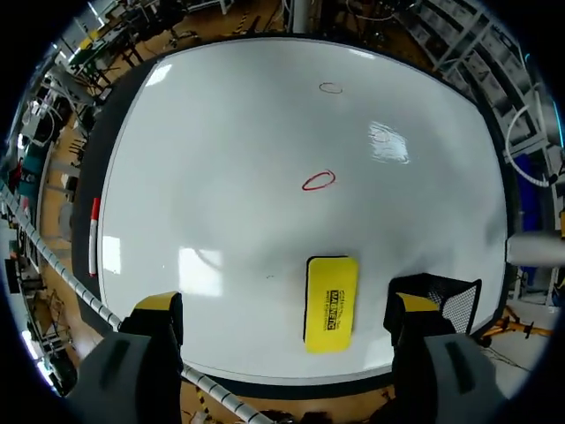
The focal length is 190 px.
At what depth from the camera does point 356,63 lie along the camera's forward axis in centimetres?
23.7

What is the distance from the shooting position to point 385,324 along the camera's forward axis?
18.5cm

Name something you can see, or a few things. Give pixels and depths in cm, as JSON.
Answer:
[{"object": "eraser", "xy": [331, 303], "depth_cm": 16.8}]

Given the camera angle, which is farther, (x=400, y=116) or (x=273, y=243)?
(x=400, y=116)

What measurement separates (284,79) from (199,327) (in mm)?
366

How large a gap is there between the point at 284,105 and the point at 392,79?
0.741ft

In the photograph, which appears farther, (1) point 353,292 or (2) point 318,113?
(2) point 318,113

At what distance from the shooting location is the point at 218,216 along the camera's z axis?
0.661 feet

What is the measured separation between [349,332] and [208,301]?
0.163 m

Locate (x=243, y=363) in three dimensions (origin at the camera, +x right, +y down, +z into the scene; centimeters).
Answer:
(-5.7, 19.0, 18.1)

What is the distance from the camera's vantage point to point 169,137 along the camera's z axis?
21.3 centimetres

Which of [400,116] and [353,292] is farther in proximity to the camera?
[400,116]

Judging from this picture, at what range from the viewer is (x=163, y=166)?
0.207 m

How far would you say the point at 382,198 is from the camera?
0.208 metres

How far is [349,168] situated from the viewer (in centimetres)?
21.1

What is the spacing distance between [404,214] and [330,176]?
11.0 cm

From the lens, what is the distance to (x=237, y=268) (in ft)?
0.642

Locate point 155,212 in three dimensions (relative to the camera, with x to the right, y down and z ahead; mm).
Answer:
(-172, -5, 200)
